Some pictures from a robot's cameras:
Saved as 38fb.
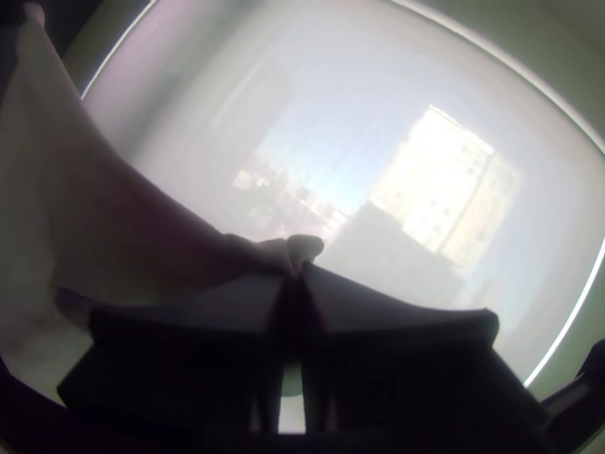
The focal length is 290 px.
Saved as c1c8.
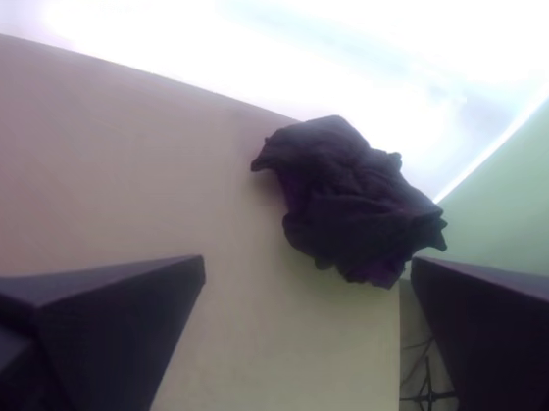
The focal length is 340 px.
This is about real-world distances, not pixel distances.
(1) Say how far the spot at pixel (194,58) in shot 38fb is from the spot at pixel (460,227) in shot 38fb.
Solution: Straight line: 91.1 centimeters.
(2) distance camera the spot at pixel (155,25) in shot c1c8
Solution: The depth is 60.9 centimeters.
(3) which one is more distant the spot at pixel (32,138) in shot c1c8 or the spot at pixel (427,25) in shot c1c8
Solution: I'd go with the spot at pixel (427,25) in shot c1c8.
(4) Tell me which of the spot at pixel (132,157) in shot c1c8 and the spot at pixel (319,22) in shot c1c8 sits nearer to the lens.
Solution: The spot at pixel (132,157) in shot c1c8.
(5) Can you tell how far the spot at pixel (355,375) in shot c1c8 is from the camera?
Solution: Its depth is about 39.6 centimeters.
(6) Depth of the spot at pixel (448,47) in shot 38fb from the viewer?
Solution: Around 61.5 centimeters.
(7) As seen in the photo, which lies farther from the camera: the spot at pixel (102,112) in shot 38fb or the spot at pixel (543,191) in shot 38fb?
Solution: The spot at pixel (102,112) in shot 38fb sits farther back.
